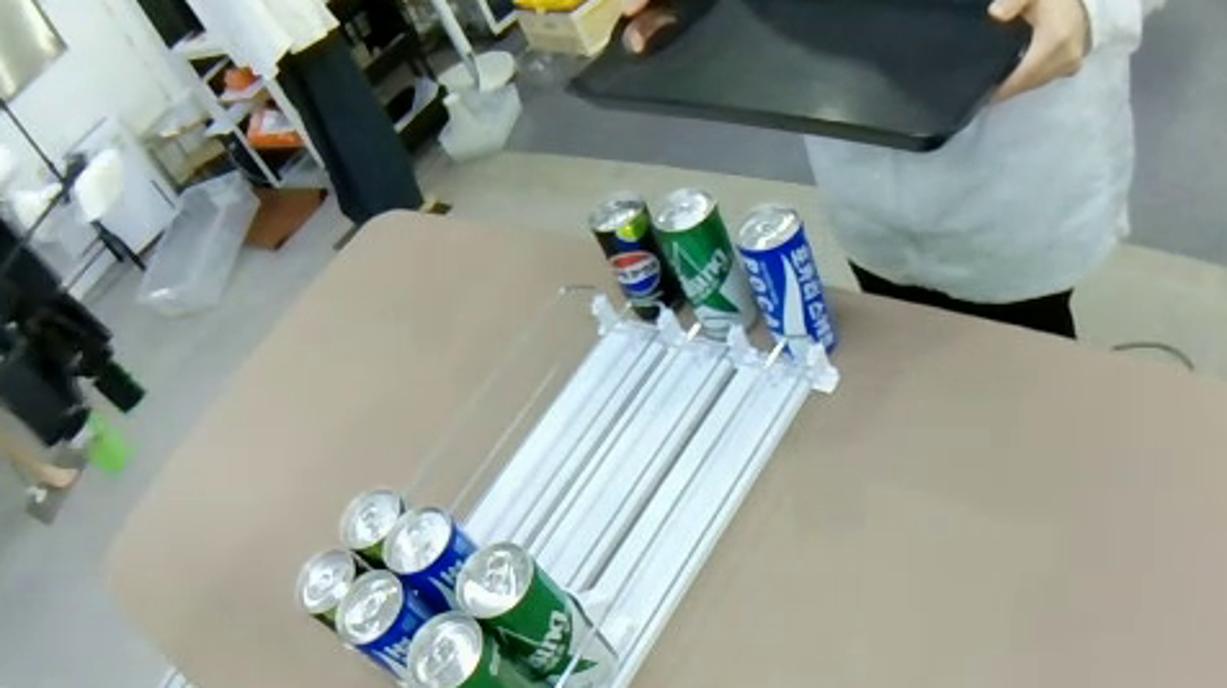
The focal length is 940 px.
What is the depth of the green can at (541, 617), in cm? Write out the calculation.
Physical span ≈ 5.1 cm
Opposite edges: (508, 651), (566, 593)
Span in the image = sqrt((566 - 508)^2 + (651 - 593)^2) = 82 px
Distance from the camera = focal length * physical span / span in the image = 940 * 5.1 / 82 = 58.5 cm
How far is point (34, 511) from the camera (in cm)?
268.8
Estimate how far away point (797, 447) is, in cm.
71.6
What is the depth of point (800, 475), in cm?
70.1
